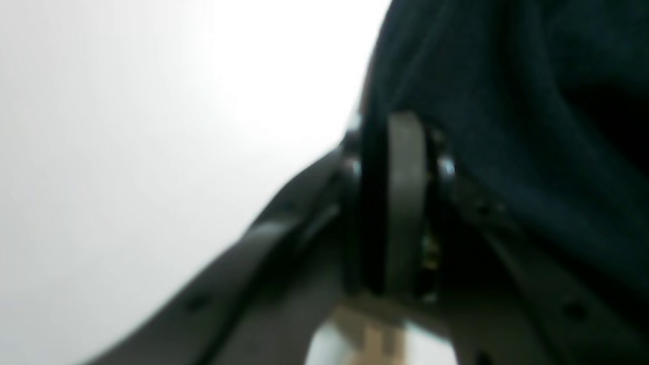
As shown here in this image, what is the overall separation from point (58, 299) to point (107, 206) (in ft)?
0.075

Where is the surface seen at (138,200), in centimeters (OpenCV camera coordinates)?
(-4.4, 0.4, 11.0)

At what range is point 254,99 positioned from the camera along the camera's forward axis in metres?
0.116

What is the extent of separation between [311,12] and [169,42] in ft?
0.125

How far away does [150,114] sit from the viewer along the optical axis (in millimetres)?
113

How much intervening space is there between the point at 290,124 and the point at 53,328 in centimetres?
7.2

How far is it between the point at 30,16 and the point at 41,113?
0.024 metres

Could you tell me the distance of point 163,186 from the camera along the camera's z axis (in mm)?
111

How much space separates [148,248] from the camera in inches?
4.32

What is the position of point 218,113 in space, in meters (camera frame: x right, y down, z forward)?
(-0.026, -0.018, 0.115)

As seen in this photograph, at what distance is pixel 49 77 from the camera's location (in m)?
0.111

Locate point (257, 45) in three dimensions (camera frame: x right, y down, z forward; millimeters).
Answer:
(-17, -37, 117)

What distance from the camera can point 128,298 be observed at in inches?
4.28

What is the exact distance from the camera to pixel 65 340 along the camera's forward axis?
4.20 inches

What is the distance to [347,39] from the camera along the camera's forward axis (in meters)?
0.122

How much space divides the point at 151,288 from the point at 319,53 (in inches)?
2.90

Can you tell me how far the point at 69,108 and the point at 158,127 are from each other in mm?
20

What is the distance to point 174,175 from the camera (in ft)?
0.367
